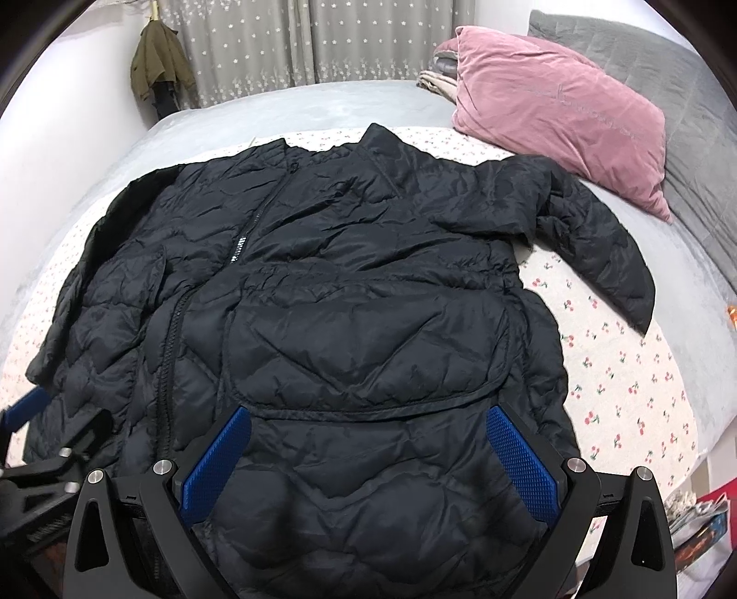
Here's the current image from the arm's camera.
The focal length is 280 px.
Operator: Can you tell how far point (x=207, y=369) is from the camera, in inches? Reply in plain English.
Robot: Point (x=207, y=369) has a depth from the camera of 7.4 inches.
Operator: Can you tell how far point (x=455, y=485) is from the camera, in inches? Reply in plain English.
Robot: Point (x=455, y=485) has a depth from the camera of 5.8 inches.
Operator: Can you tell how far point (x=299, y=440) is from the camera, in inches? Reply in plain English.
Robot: Point (x=299, y=440) has a depth from the camera of 6.4 inches.
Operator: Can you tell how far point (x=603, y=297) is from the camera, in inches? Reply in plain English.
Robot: Point (x=603, y=297) has a depth from the camera of 10.0 inches.
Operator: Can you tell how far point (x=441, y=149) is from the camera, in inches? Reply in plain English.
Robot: Point (x=441, y=149) has a depth from the camera of 16.6 inches.
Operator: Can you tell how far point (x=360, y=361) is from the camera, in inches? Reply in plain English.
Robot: Point (x=360, y=361) has a depth from the camera of 6.8 inches.
